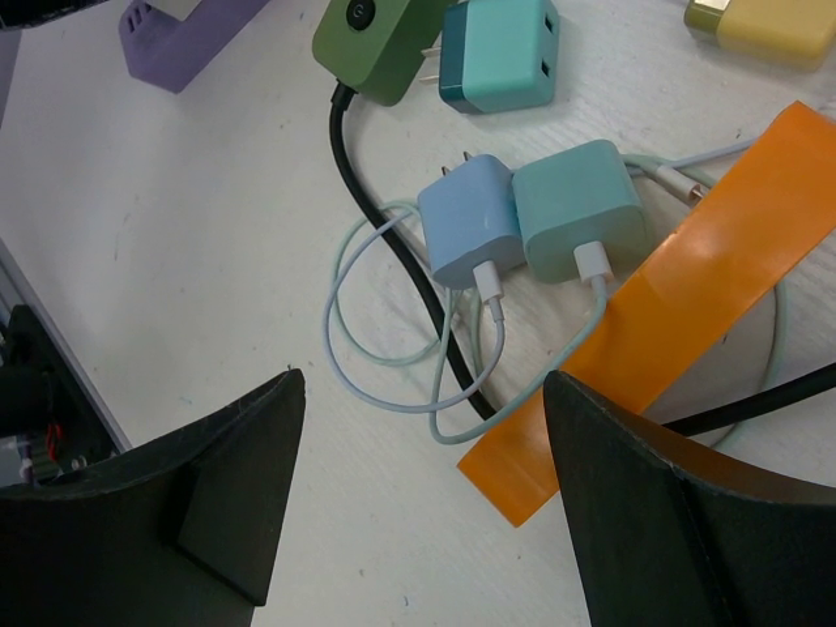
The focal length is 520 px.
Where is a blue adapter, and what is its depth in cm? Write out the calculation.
Location: (498, 42)
Opposite edges: (440, 56), (557, 56)
Span in pixels = 557 - 440 = 117 px
True span ≈ 4.9 cm
Distance = focal length * true span / span in pixels = 520 * 4.9 / 117 = 21.8 cm
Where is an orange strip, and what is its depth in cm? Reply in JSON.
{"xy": [771, 209], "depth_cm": 14.0}
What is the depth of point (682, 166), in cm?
19.5
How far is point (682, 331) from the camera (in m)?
0.152
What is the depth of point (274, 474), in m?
0.123
